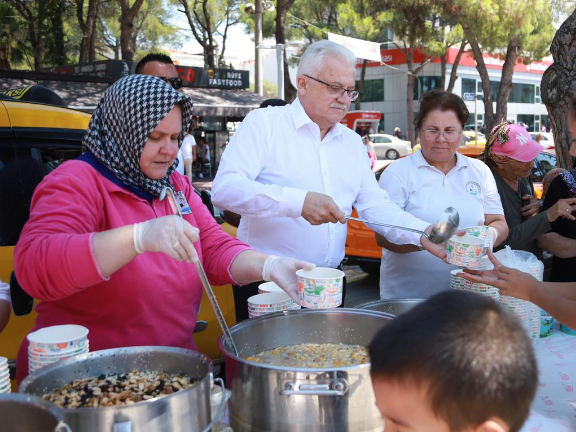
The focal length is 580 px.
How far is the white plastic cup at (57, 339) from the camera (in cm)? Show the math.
Edges: (26, 337), (87, 337)
Real size ≈ 15.1 cm
Apparent size = 87 − 26 = 61 px
Distance = focal length × real size ÷ apparent size = 580 × 15.1 ÷ 61 = 143.6 cm
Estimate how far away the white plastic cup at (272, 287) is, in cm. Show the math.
Edges: (258, 291), (283, 290)
Real size ≈ 9.3 cm
Apparent size = √((283 − 258)² + (291 − 290)²) = 25 px
Distance = focal length × real size ÷ apparent size = 580 × 9.3 ÷ 25 = 215.8 cm
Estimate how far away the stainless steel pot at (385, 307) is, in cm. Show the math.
Edges: (354, 307), (416, 305)
Real size ≈ 23.8 cm
Apparent size = √((416 − 354)² + (307 − 305)²) = 62 px
Distance = focal length × real size ÷ apparent size = 580 × 23.8 ÷ 62 = 222.6 cm
